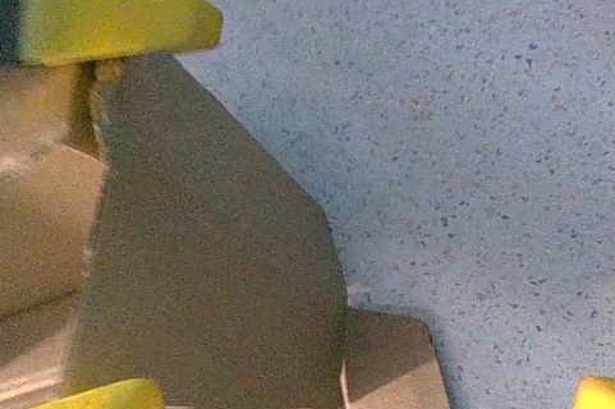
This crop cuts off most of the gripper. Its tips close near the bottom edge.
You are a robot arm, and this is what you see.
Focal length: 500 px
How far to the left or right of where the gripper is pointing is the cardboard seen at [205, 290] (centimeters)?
4.4 cm left.
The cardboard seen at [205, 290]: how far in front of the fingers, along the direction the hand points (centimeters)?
4.6 cm.
